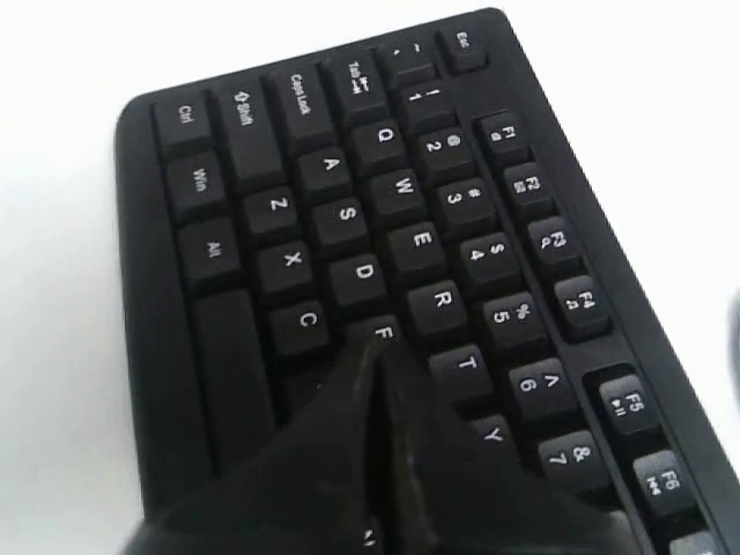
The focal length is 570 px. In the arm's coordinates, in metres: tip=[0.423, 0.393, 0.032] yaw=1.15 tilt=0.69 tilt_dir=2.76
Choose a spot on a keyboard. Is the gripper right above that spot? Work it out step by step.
Keyboard: at (386, 185)
Where the gripper would land: (376, 420)
Offset right in the picture: about 0.002 m
Offset up in the picture: about 0.068 m
Picture right, in the arm's axes = (cos(yaw), sin(yaw)) = (cos(1.15), sin(1.15)) = (0.408, 0.913)
Picture up, in the arm's axes = (-sin(yaw), cos(yaw)) = (-0.913, 0.408)
Move = offset right * picture right + offset up * picture up = 0.002 * (0.408, 0.913) + 0.068 * (-0.913, 0.408) = (-0.061, 0.030) m
Target = tip + move = (0.423, 0.393) + (-0.061, 0.030) = (0.362, 0.423) m
Distance to move = sqrt((-0.061)^2 + 0.030^2) = 0.068 m
Lined up (within 0.02 m)? 0.068 >= 0.02, so no
